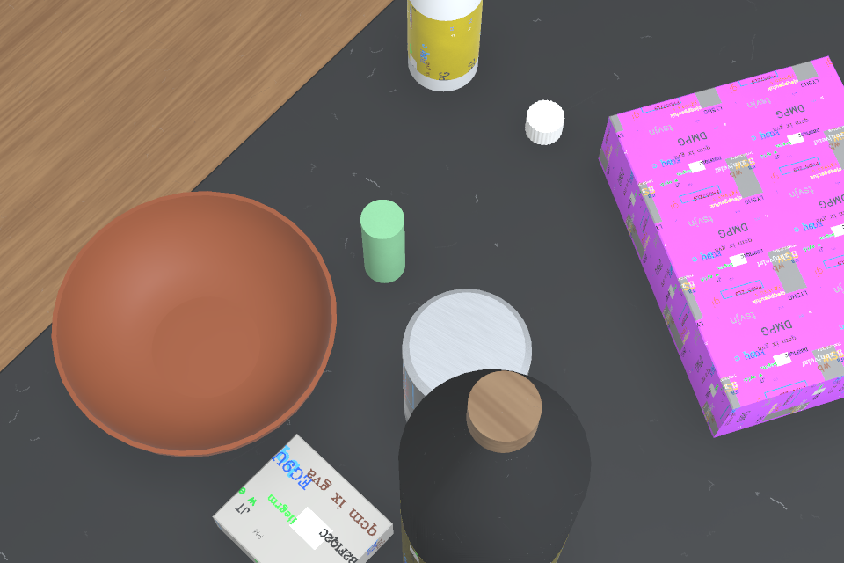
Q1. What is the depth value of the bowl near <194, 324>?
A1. 89.8cm.

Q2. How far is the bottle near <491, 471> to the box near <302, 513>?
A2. 27.5cm.

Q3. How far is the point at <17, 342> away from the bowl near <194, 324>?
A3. 97.0cm.

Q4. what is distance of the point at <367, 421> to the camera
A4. 87.6cm.

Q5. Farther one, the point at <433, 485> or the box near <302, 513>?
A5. The box near <302, 513>.

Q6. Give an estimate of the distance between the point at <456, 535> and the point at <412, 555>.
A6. 10.7cm.

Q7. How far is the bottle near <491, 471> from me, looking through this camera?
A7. 57.6cm.

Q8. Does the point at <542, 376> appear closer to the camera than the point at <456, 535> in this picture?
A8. No.

